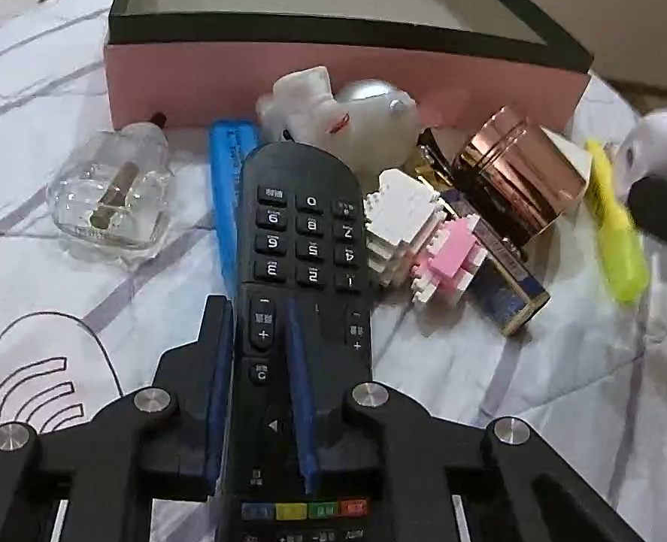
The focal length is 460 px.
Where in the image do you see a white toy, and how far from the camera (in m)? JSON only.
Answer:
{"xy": [340, 116], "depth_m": 0.166}

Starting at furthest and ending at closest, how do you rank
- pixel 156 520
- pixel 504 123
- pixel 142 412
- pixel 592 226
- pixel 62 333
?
pixel 592 226
pixel 504 123
pixel 62 333
pixel 156 520
pixel 142 412

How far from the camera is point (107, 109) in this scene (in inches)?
7.66

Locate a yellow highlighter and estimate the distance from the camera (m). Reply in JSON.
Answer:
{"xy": [614, 222], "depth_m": 0.202}

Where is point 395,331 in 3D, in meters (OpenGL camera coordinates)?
(0.022, -0.021, -0.162)

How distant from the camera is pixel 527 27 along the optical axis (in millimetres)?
278

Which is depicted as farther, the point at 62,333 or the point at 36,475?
the point at 62,333

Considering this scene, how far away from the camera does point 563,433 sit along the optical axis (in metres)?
0.150

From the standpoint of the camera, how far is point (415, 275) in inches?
6.28

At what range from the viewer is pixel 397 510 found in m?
0.061

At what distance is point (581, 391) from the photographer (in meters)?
0.162

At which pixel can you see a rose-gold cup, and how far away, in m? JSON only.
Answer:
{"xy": [521, 169], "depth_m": 0.182}

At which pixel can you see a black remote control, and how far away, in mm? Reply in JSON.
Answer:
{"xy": [301, 237], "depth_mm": 139}

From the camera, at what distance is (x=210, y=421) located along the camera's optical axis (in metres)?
0.080

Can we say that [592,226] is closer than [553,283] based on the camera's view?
No

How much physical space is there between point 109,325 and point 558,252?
19.5 centimetres

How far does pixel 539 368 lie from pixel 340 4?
0.967 ft

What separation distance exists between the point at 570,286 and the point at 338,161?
123mm

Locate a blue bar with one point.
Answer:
[227,176]

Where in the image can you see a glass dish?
(110, 199)

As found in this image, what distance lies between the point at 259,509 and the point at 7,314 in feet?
0.333

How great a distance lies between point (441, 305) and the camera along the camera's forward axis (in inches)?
6.82

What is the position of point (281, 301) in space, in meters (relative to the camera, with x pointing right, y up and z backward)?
(-0.014, -0.009, -0.129)
